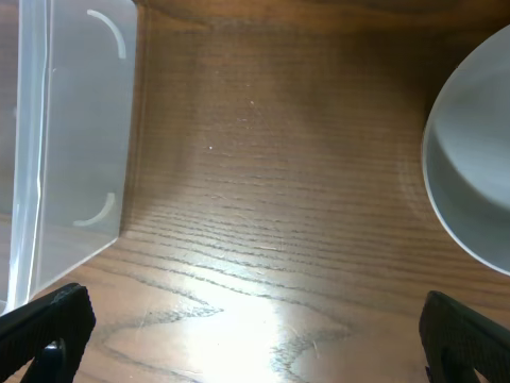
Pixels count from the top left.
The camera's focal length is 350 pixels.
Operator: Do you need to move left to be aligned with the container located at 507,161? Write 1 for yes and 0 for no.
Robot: 0
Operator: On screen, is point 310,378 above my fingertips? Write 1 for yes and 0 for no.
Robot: 0.
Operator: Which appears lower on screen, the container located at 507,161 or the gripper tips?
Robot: The gripper tips.
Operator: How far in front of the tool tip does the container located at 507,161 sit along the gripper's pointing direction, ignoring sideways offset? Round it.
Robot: Around 0.11 m.
